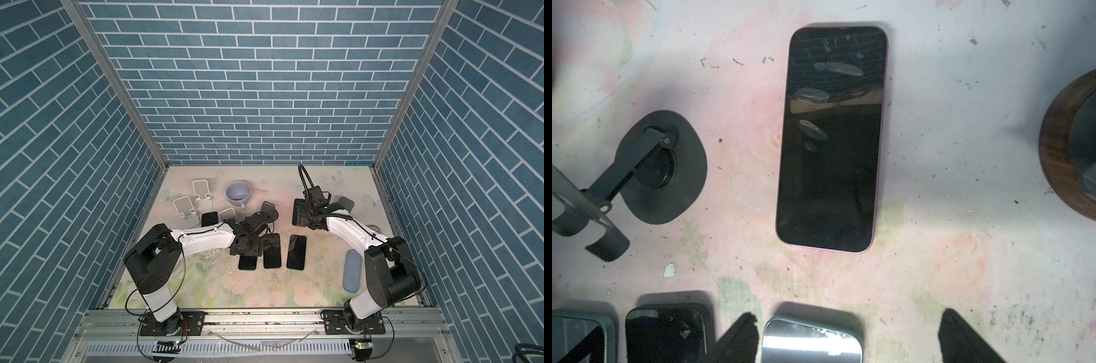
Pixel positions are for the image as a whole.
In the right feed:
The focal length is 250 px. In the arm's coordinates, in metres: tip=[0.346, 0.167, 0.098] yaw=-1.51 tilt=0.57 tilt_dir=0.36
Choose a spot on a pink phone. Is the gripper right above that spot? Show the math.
Pink phone: pixel (831, 138)
Where the gripper would land: (863, 265)
Error right in the image: about -0.021 m
Error up in the image: about 0.084 m
Image right, in the arm's axes = (cos(yaw), sin(yaw)) = (cos(-1.51), sin(-1.51)) = (0.061, -0.998)
Image up, in the arm's axes = (-sin(yaw), cos(yaw)) = (0.998, 0.061)
Move = error right * image right + error up * image up = -0.021 * (0.061, -0.998) + 0.084 * (0.998, 0.061) = (0.083, 0.026) m
Target = tip + move = (0.346, 0.167) + (0.083, 0.026) = (0.429, 0.193) m
Length of the move = sqrt(0.083^2 + 0.026^2) = 0.087 m
Lined up (within 0.02 m)? 0.087 >= 0.02, so no
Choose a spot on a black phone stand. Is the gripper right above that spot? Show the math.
Black phone stand: pixel (653, 172)
Where the gripper would land: (863, 265)
Error right in the image: about -0.168 m
Error up in the image: about 0.064 m
Image right, in the arm's axes = (cos(yaw), sin(yaw)) = (cos(-1.51), sin(-1.51)) = (0.061, -0.998)
Image up, in the arm's axes = (-sin(yaw), cos(yaw)) = (0.998, 0.061)
Move = error right * image right + error up * image up = -0.168 * (0.061, -0.998) + 0.064 * (0.998, 0.061) = (0.054, 0.172) m
Target = tip + move = (0.346, 0.167) + (0.054, 0.172) = (0.400, 0.339) m
Length of the move = sqrt(0.054^2 + 0.172^2) = 0.180 m
Lined up (within 0.02 m)? 0.180 >= 0.02, so no
